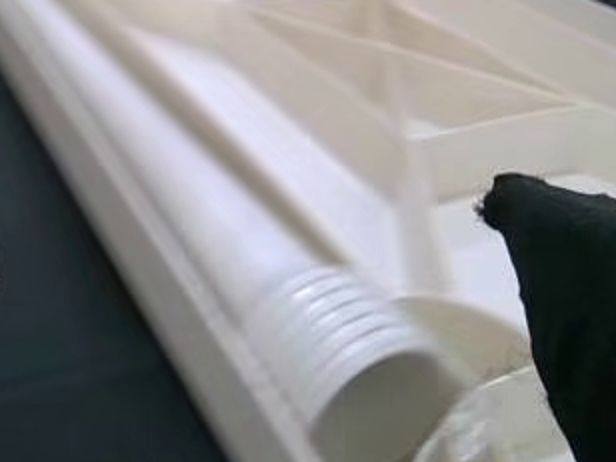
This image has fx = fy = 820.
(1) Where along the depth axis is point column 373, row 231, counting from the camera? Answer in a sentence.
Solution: Its depth is about 32 centimeters.
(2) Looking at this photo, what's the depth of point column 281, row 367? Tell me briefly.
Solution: Approximately 21 centimeters.
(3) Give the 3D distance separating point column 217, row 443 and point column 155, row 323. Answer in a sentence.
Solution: It comes to 5 centimeters.
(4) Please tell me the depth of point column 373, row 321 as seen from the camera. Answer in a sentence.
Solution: The camera is 21 centimeters from point column 373, row 321.
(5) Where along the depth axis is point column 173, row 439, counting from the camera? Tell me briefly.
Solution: 23 centimeters.
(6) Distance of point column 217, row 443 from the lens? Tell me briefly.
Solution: Estimated at 24 centimeters.
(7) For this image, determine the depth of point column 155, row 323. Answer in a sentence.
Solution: The depth is 26 centimeters.
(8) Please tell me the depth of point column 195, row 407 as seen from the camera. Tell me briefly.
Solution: Maybe 24 centimeters.
